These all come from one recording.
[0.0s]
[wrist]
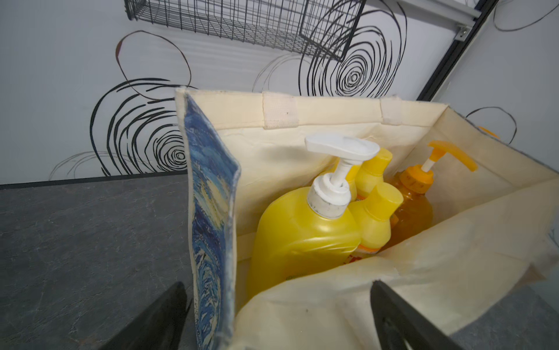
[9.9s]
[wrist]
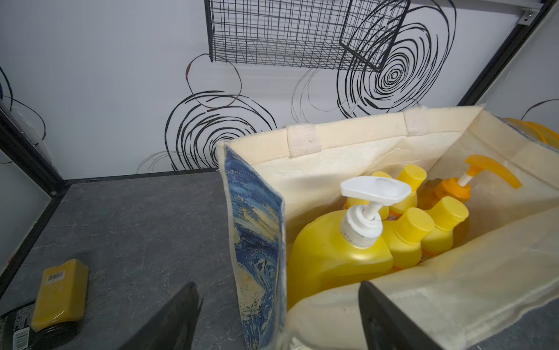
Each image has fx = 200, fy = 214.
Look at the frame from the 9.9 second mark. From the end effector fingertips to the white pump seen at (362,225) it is 11.3 cm.
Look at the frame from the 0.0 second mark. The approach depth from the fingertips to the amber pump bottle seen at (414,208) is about 16.1 cm.
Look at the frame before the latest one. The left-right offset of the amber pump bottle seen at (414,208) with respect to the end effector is 19.1 cm to the right.
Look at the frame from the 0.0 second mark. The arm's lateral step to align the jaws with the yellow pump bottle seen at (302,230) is 2.1 cm to the right.
